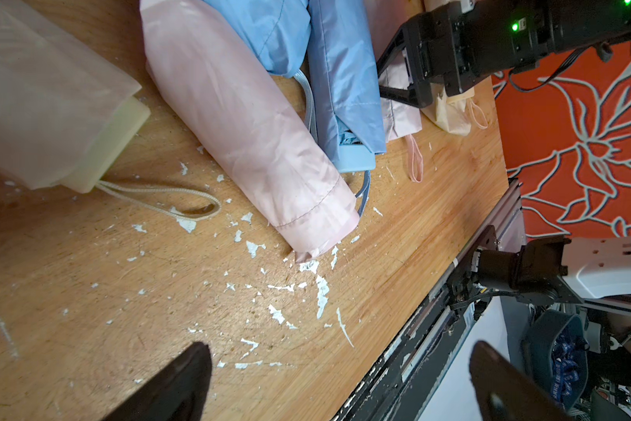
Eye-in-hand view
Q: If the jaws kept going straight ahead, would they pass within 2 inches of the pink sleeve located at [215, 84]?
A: no
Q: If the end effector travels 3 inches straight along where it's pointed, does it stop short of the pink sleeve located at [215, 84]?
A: yes
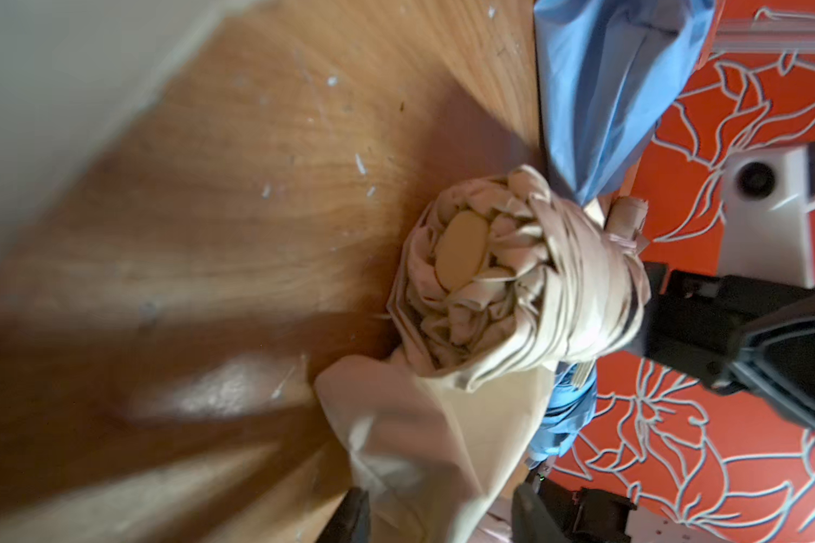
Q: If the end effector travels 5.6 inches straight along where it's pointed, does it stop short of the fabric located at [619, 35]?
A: no
